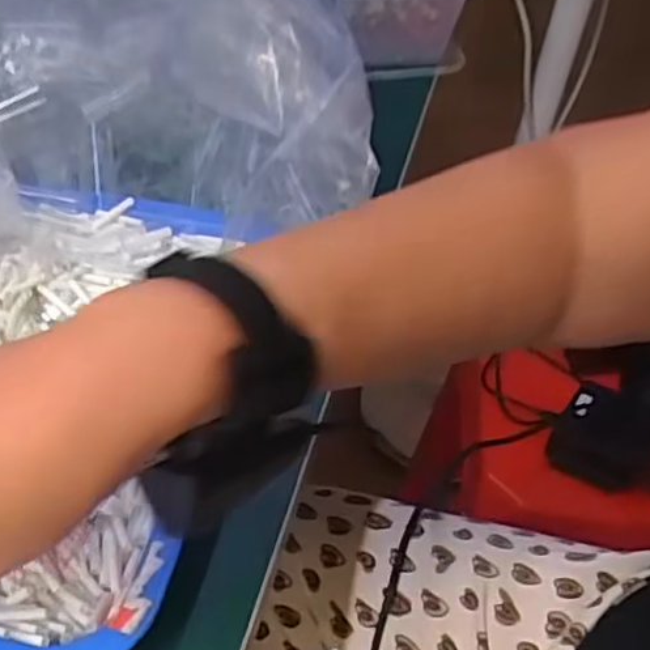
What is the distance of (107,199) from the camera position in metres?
0.499

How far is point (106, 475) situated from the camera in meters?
0.243

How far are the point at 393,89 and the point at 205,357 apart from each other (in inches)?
18.74

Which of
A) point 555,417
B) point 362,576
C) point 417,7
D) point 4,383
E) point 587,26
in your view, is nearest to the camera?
point 4,383

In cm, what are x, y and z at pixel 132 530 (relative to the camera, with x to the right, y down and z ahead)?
(-8.7, 9.3, 35.9)

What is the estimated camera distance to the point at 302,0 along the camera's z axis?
0.584m

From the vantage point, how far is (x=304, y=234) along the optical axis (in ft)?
1.012

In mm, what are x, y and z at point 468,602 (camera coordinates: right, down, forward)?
(91, 175, 508)

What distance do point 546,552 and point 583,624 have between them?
0.061 metres

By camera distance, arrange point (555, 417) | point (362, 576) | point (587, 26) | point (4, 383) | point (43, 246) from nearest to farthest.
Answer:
point (4, 383) → point (43, 246) → point (362, 576) → point (555, 417) → point (587, 26)

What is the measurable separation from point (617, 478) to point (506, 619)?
0.288m

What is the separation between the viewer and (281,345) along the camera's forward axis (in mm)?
275

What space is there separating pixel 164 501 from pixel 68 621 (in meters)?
0.082

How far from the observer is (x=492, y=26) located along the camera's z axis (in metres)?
1.255

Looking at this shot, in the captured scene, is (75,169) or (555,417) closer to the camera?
(75,169)

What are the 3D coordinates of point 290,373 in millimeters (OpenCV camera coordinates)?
(-12, 17, 279)

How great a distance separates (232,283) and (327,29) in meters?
0.384

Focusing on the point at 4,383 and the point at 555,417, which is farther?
the point at 555,417

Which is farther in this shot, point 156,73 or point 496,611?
point 156,73

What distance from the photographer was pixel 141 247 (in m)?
0.478

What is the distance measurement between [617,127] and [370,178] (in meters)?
0.170

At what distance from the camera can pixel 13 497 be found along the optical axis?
0.231 meters

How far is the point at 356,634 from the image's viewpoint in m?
0.517
